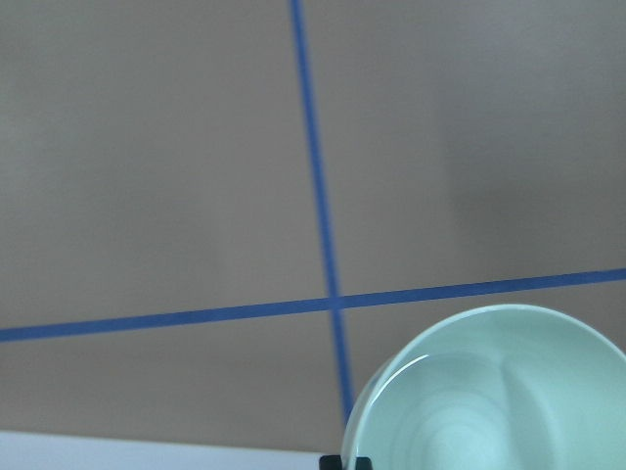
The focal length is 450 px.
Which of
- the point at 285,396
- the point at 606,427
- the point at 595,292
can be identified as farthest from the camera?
the point at 595,292

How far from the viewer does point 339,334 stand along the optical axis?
362 millimetres

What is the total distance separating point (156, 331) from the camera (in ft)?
1.156

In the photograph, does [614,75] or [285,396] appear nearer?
[285,396]

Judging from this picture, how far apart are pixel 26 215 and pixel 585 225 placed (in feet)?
1.501

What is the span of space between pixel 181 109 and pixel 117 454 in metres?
0.272

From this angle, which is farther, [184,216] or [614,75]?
[614,75]

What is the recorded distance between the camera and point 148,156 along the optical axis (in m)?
0.368

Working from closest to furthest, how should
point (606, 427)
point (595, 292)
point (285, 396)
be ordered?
point (606, 427)
point (285, 396)
point (595, 292)

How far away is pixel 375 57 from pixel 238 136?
0.137m

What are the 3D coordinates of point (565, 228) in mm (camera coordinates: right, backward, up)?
(214, -386, 8)

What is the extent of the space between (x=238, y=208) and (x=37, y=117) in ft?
0.579

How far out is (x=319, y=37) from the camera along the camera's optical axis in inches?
15.37

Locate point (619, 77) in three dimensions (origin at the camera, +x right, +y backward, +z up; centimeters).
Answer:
(27.5, -40.6, 14.4)

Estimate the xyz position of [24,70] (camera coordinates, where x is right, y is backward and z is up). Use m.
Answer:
(-0.235, -0.369, 0.136)

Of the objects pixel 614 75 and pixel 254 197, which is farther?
pixel 614 75

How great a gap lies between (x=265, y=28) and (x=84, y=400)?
33.2cm

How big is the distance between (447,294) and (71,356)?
0.298 metres

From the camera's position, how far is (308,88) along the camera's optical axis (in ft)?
1.260

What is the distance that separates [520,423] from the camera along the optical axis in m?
0.213

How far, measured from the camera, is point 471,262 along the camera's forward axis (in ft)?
1.235

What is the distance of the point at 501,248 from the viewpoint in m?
0.380

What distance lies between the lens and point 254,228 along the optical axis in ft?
1.204
